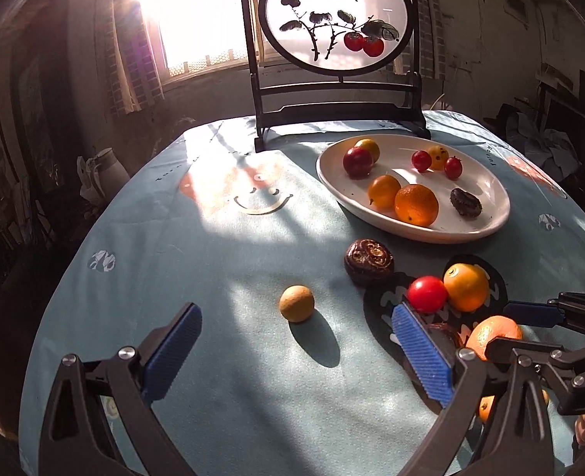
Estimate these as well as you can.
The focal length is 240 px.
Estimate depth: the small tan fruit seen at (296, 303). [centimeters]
16.2
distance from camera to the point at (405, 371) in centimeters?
13.0
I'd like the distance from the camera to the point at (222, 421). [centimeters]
11.5
